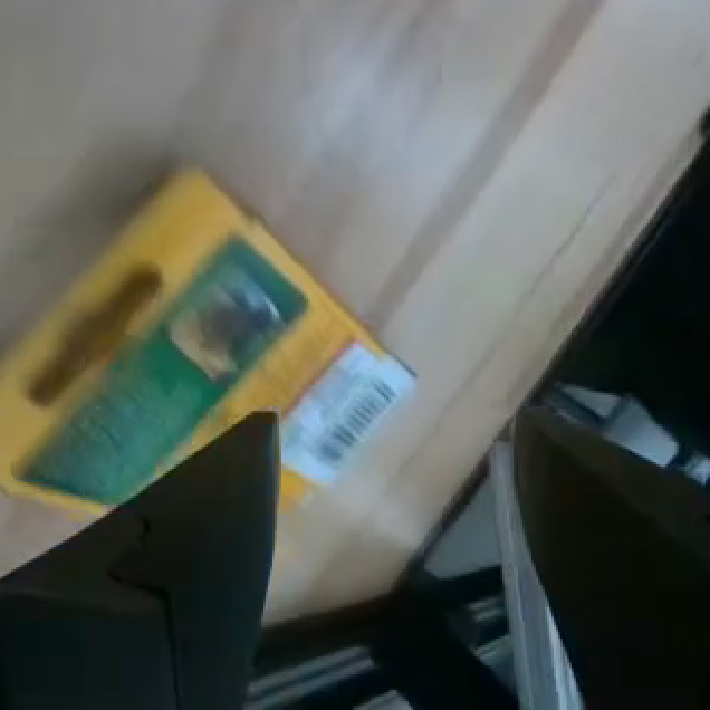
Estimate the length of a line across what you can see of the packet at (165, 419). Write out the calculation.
Real size ≈ 7.0 cm
Edges: (81, 509), (305, 271)
Size in pixels = √((305 − 81)² + (509 − 271)²) = 327 px
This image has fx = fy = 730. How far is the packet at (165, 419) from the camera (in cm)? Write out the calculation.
Depth = focal length × real size ÷ size in pixels = 730 × 7.0 ÷ 327 = 15.6 cm
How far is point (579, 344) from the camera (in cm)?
32.3
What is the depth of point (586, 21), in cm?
19.9
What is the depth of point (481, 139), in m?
0.196
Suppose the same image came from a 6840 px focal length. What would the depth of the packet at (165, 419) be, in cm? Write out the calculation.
Depth = focal length × real size ÷ size in pixels = 6840 × 7.0 ÷ 327 = 146.4 cm
